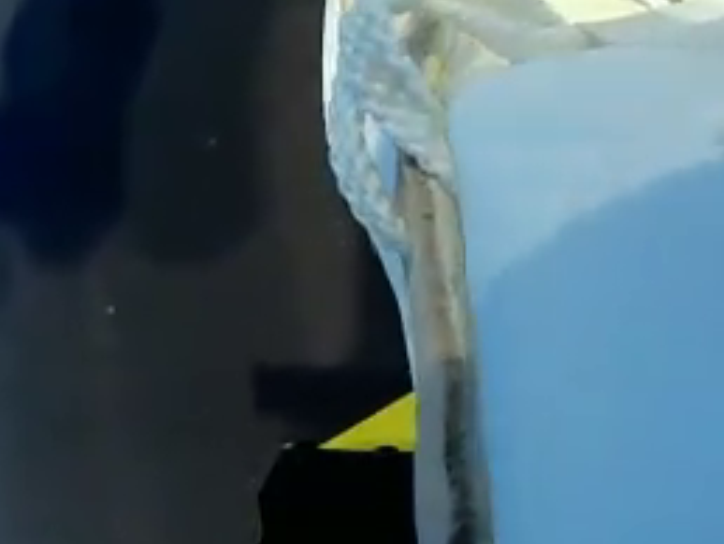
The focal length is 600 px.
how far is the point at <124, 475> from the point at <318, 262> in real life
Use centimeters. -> 12 cm
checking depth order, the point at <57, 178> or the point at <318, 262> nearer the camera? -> the point at <318, 262>
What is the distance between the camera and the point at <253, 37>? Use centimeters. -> 19 cm
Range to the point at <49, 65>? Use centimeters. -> 22 cm
